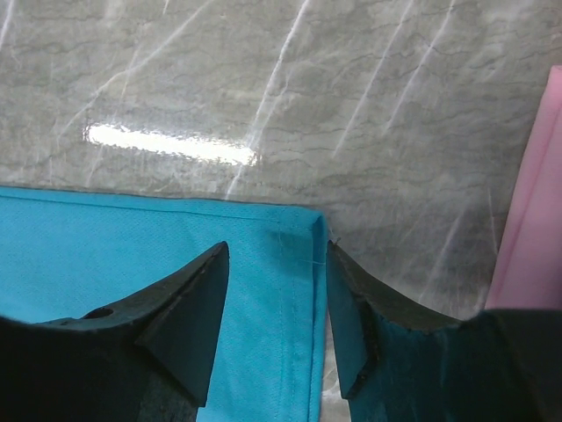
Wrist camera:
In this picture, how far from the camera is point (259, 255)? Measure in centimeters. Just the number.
18.6

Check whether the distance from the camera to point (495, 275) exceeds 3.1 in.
Yes.

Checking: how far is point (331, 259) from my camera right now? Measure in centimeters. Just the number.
13.0

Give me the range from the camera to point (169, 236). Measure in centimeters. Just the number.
19.1

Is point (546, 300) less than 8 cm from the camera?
No.

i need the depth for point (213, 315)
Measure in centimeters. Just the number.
12.1

